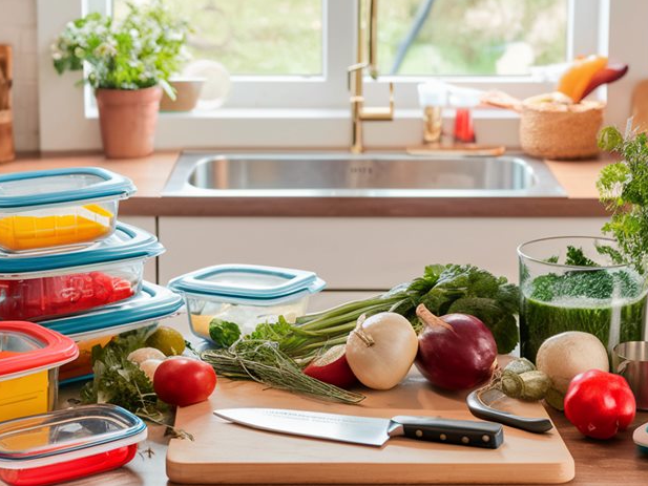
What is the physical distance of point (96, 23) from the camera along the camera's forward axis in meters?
3.30

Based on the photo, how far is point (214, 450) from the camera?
4.39 feet

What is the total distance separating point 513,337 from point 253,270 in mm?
434

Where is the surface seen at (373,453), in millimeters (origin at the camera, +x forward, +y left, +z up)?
(1329, -57, -242)

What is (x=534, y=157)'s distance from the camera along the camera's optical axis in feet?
10.9

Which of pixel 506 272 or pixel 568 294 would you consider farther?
pixel 506 272

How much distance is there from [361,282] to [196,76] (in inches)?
41.6

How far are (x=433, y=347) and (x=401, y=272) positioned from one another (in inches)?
51.2

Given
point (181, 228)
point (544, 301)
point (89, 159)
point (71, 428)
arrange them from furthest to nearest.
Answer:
point (89, 159), point (181, 228), point (544, 301), point (71, 428)

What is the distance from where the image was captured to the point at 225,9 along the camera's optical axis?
11.8ft

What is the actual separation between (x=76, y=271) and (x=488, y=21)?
2.30m

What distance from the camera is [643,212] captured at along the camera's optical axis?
1.53 m

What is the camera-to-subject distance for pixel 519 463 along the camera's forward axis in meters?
1.30

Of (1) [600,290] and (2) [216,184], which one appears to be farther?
(2) [216,184]

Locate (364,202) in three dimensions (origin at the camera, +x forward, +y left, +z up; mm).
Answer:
(2796, -99, 98)

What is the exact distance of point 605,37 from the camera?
11.3 ft

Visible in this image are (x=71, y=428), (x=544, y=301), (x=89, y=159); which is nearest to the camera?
(x=71, y=428)

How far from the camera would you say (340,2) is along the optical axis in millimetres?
3566

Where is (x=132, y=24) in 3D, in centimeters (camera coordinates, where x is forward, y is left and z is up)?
(324, 53, 60)

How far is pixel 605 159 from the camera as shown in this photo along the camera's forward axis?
11.0ft

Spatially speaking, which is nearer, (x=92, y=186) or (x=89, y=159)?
(x=92, y=186)

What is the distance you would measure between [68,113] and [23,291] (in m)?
1.95

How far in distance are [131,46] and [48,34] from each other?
0.34 meters
